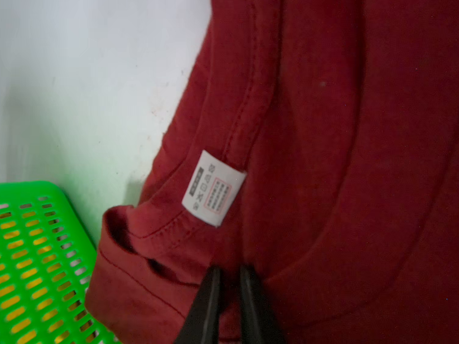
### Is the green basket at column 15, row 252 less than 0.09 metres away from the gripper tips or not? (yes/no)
No.

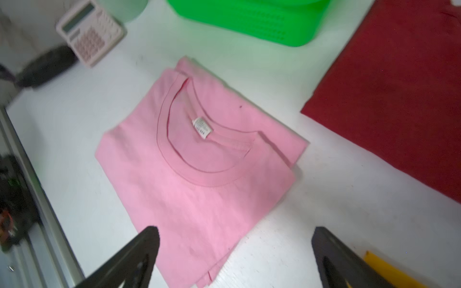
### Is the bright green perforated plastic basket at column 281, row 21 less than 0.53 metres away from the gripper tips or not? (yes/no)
Yes.

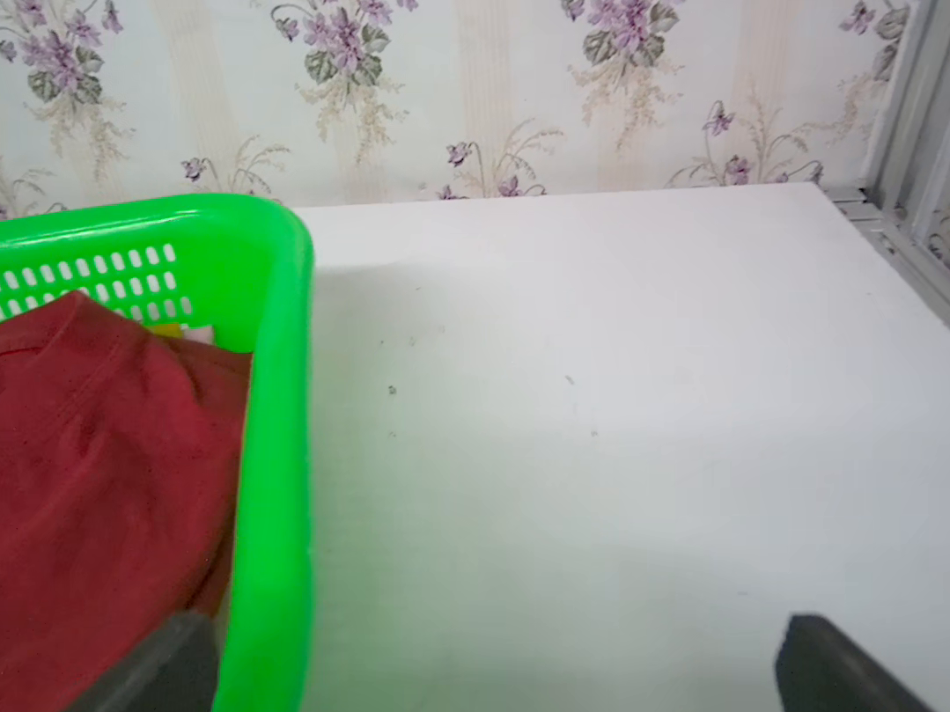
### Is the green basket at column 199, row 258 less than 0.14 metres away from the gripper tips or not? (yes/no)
No.

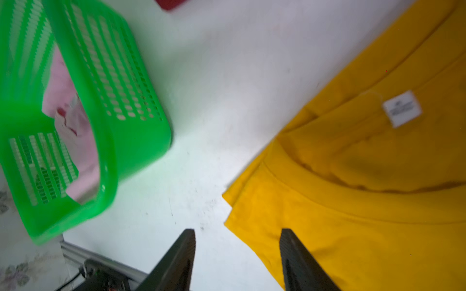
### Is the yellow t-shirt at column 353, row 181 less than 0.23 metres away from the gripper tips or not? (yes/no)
Yes.

